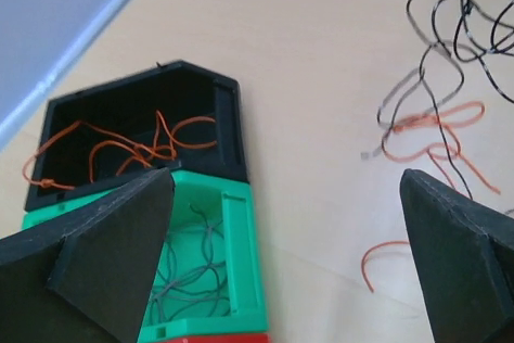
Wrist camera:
Query: Would the gripper's fingertips need to travel more than 200 mm in a straight line to reach the green rectangular bin at (210, 238)? Yes or no?
Result: yes
Query: Should the gripper move right or left so that it ends up closer to the black bin at (180, 89)?
Result: left
Query: Toward the black bin at (180, 89) in the image: is the green rectangular bin at (210, 238) moved up or down?
Result: up
